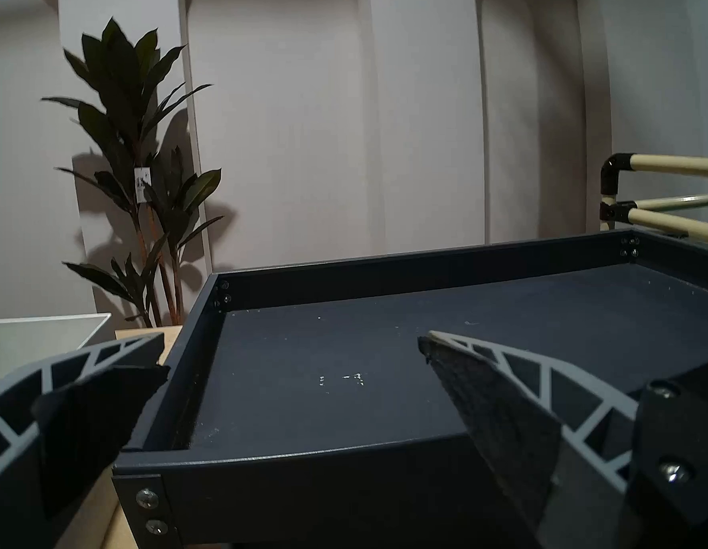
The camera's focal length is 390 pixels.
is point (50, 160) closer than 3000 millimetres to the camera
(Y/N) Y.
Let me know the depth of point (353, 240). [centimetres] About 196.0 centimetres.
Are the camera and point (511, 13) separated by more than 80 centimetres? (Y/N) Y.
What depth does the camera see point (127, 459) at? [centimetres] About 18.8 centimetres.
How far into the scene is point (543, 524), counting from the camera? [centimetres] About 7.4 centimetres.
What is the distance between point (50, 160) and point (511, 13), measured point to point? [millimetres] About 2437 millimetres.
